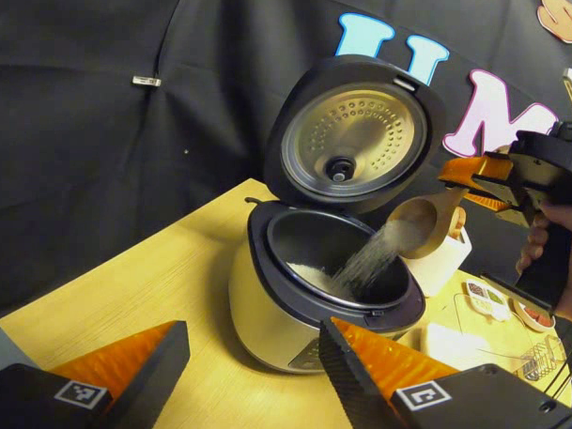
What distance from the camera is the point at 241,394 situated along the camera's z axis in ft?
0.95

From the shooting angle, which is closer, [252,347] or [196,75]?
[252,347]

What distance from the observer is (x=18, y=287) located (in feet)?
1.95

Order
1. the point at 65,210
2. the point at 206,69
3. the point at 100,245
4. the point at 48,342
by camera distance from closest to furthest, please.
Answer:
the point at 48,342 < the point at 65,210 < the point at 206,69 < the point at 100,245

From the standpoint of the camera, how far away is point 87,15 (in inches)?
17.33

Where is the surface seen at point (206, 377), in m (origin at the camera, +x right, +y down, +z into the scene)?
(-0.086, 0.221, 0.295)

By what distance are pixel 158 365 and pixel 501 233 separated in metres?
0.97

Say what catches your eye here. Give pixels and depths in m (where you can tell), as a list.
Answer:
- wooden table [137,296]: 0.361 m
- wooden spoon [424,222]

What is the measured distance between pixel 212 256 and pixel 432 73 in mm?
761

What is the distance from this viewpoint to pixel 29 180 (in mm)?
537

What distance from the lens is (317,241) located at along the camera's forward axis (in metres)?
0.46

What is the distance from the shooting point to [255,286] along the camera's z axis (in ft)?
1.01

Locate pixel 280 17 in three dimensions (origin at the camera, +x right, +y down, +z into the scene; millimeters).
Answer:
(1, -638, 688)

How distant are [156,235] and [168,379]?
1.393ft

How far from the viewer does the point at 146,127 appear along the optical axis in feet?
2.71

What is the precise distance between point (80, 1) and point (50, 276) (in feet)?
2.94

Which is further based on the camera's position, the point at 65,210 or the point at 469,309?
the point at 65,210

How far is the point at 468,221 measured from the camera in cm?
77.6
